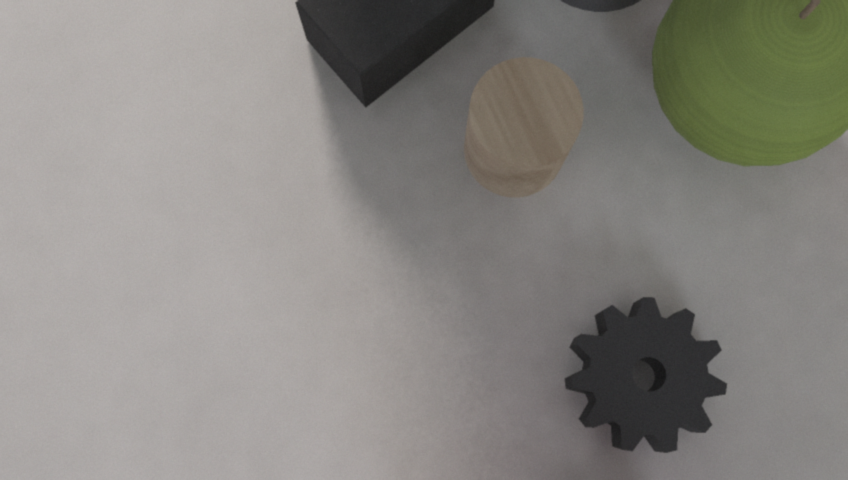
What's the depth of the cylinder at x=521, y=126 in this frame? A rough figure will do. Say it as you would aloud.
=> twelve inches
Checking: how far is the gear at x=667, y=364 from my camera right now? A rough figure will do. Say it as you would aloud.
=> thirteen inches
Is pixel x=419, y=242 set back farther from the camera than pixel x=805, y=72? (Y/N)
=> Y
What's the distance between pixel x=145, y=329 and the cylinder at x=521, y=126? A rough figure will do. Say it as you would aloud.
=> six inches
What is the distance between pixel x=736, y=35 and the gear at x=667, y=364, measured point to point? A rough figure will do. Say it as you would aloud.
=> five inches
How far away from the viewer does pixel x=145, y=329 sit? A rough figure will do. Say it as you would aloud.
=> thirteen inches
